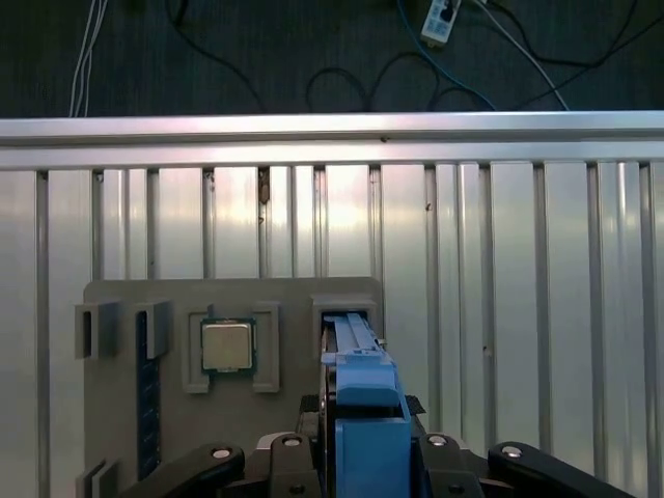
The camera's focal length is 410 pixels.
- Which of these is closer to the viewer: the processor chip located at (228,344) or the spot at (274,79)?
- the processor chip located at (228,344)
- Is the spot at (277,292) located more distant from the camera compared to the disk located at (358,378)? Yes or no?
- yes
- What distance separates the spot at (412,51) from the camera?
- about 1150 millimetres
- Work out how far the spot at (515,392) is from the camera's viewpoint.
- about 294 millimetres
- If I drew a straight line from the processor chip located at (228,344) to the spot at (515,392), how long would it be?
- about 205 millimetres
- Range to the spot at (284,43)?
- about 1145 millimetres
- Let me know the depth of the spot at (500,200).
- about 298 millimetres
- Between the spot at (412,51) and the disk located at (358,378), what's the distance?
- about 1212 millimetres
